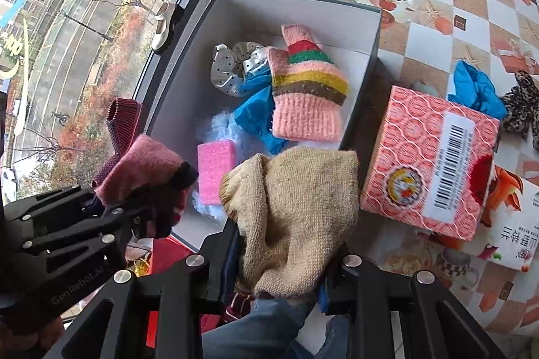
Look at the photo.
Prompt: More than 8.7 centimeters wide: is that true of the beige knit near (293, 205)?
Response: no

